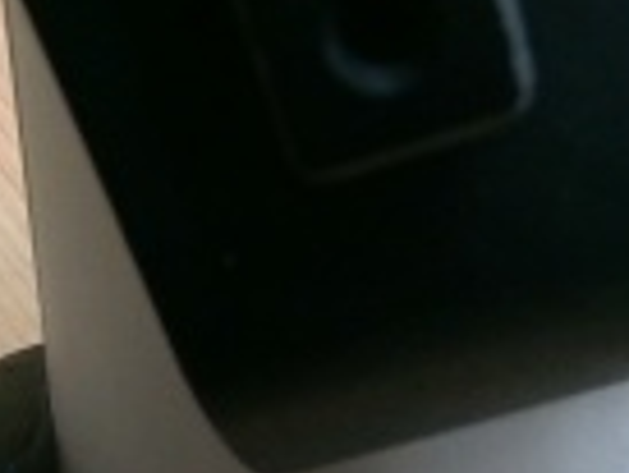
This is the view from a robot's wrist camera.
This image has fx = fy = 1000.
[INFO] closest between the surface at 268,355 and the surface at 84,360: the surface at 268,355
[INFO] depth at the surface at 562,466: 6 cm
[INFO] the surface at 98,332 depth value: 7 cm
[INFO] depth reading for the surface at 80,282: 7 cm
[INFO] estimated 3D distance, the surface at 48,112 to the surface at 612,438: 4 cm
